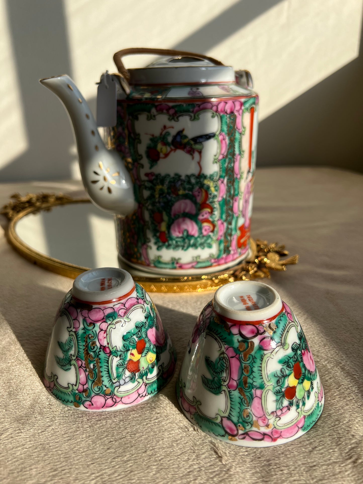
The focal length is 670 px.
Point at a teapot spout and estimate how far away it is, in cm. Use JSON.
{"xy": [94, 153], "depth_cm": 42.6}
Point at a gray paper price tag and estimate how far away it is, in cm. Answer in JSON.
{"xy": [107, 101], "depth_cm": 41.6}
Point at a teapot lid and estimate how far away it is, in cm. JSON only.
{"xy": [175, 68], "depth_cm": 40.6}
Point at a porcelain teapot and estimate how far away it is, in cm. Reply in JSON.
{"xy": [171, 160], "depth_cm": 41.6}
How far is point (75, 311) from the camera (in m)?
0.338
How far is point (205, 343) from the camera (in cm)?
32.4
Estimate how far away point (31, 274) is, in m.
0.481
